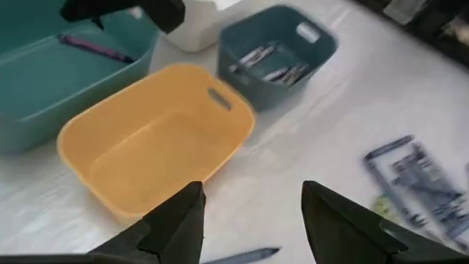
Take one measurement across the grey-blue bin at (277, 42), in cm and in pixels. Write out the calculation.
True size: about 12.3 cm
Opposite edges: (240, 20), (301, 82)
Apparent size = sqrt((301 - 240)^2 + (82 - 20)^2) = 87 px
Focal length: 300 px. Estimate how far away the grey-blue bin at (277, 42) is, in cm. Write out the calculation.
Depth = focal length * true size / apparent size = 300 * 12.3 / 87 = 42.4 cm
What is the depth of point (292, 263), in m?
0.273
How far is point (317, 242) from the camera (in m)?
0.091
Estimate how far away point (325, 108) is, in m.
0.416
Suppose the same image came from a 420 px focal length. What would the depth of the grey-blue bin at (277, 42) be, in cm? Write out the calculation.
Depth = focal length * true size / apparent size = 420 * 12.3 / 87 = 59.4 cm
